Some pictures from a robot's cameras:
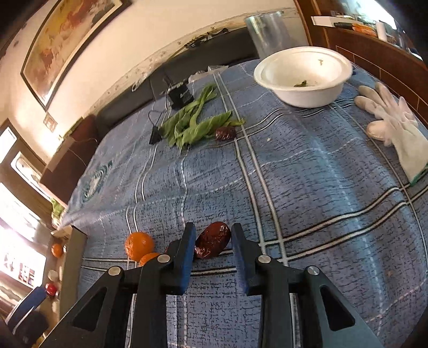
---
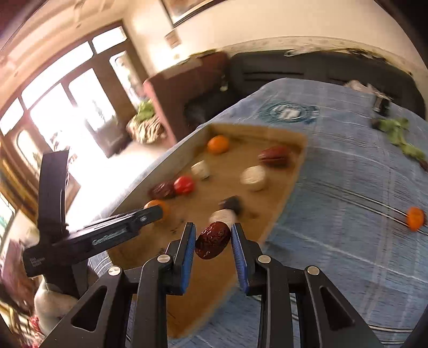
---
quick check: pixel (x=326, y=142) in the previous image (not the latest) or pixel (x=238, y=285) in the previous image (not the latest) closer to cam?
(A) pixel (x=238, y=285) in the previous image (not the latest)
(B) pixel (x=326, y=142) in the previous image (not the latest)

A

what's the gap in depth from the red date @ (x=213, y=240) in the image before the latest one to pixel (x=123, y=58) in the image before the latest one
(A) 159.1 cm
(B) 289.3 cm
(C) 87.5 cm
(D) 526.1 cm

C

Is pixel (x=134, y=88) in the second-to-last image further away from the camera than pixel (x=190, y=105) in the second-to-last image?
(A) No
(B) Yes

B

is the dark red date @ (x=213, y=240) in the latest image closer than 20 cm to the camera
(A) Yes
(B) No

A

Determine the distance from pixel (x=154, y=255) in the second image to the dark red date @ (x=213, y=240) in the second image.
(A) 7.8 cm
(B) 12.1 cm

B

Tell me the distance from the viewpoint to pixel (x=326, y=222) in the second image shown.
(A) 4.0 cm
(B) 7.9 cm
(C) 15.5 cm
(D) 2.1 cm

C

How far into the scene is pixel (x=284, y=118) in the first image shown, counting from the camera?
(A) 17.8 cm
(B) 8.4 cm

A

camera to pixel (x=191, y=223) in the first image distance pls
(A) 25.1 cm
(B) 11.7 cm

B

